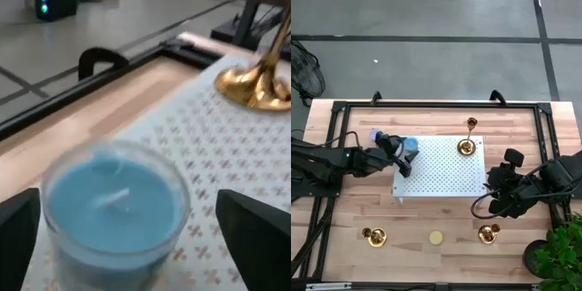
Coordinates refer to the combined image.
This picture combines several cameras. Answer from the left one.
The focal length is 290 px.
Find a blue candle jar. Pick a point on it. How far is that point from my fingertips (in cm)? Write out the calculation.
Where the fingertips would meet: pixel (129, 207), depth ~ 11.0 cm
Blue candle jar: pixel (114, 212), depth ~ 10.0 cm
Ahead = object depth - fingertip depth = 10.0 - 11.0 = -1.0 cm
Right of the fingertips ~ -0.6 cm
Down from the fingertips ~ 0.0 cm
Total distance = sqrt(ahead**2 + right**2 + down**2) = sqrt((-1.0)**2 + (-0.6)**2 + 0.0**2) = 1.2 cm
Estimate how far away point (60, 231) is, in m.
0.095
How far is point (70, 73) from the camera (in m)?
2.434
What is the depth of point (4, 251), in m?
0.077
